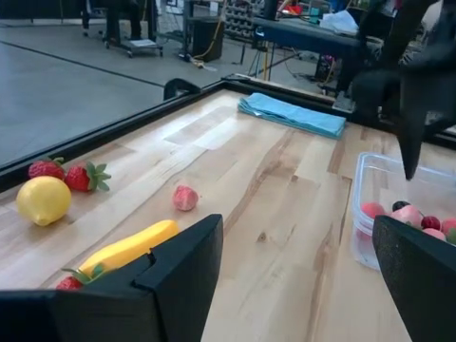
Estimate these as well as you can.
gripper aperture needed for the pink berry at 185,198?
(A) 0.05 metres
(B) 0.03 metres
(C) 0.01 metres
B

